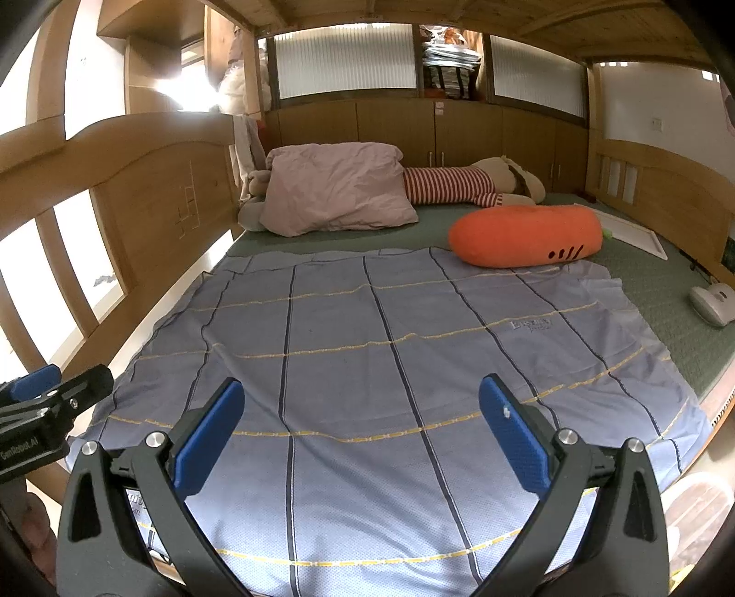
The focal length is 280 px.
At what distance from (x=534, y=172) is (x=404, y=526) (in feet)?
5.581

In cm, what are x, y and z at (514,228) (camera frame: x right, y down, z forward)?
(32.4, -15.3, 53.5)

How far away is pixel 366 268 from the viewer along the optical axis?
62.5 cm

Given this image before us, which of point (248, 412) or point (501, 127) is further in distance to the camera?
point (501, 127)

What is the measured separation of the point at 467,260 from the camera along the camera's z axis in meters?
0.592

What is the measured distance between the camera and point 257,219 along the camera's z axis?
2.866 feet

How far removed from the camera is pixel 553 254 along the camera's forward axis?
54.4cm

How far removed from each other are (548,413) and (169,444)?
376 mm

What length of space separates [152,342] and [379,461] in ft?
1.567

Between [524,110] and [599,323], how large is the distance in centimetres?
135.2

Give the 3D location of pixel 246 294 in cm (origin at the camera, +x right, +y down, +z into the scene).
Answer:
(-24.9, -1.1, 56.9)

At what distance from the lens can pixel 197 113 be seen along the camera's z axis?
23.34 inches

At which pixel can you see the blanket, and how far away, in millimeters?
[391,367], 384 millimeters

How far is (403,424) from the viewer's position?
1.006 ft

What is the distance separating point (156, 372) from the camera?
14.77 inches

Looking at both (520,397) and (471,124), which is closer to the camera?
(520,397)

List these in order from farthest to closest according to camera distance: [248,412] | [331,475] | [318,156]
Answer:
[318,156], [248,412], [331,475]

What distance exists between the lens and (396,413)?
31.9cm
